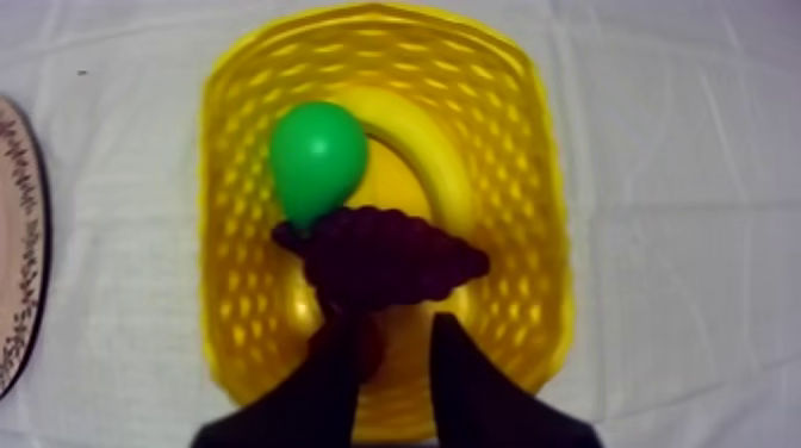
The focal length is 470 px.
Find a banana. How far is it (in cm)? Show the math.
Location: (396, 122)
Opposite edges: (360, 86), (474, 212)
Size in pixels = sqrt((474 - 360)^2 + (212 - 86)^2) = 170 px
Actual size: about 11.1 cm
Distance from the camera = focal length * actual size / size in pixels = 470 * 11.1 / 170 = 30.7 cm
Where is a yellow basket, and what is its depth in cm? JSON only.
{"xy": [418, 51], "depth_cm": 26.4}
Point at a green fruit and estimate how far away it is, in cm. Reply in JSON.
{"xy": [310, 148], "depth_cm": 23.8}
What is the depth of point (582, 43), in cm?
36.8
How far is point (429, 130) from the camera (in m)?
0.291
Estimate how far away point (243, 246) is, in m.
0.237
